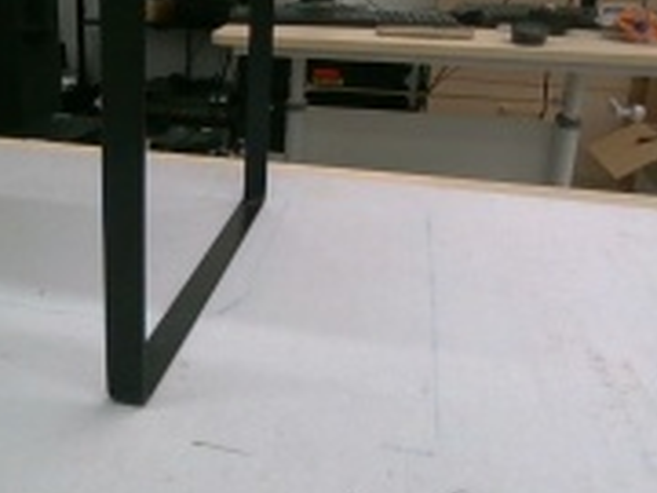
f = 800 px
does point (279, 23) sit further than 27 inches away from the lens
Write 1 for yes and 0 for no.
1
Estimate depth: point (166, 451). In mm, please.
219
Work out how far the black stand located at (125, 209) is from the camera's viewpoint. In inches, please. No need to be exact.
8
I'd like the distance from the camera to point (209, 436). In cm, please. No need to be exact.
23
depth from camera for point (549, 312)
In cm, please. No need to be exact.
32
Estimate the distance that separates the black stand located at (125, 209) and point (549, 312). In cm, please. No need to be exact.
18
